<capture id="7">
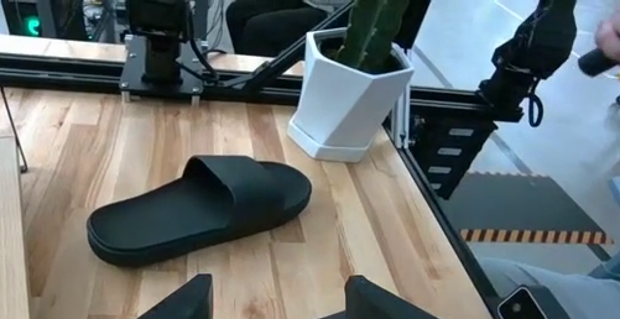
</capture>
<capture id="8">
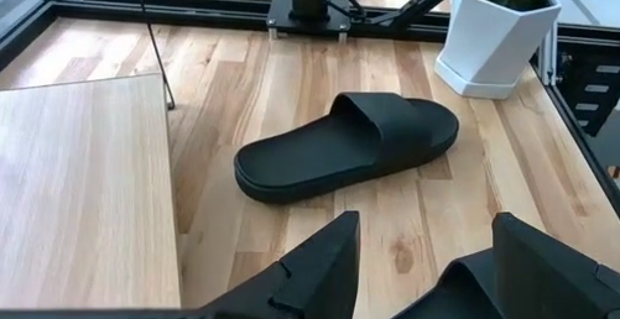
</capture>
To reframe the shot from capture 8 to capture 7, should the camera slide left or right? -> right
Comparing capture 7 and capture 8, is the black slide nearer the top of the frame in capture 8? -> yes
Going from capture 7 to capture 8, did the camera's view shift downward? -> yes
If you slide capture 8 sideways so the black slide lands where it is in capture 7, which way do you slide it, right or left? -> left
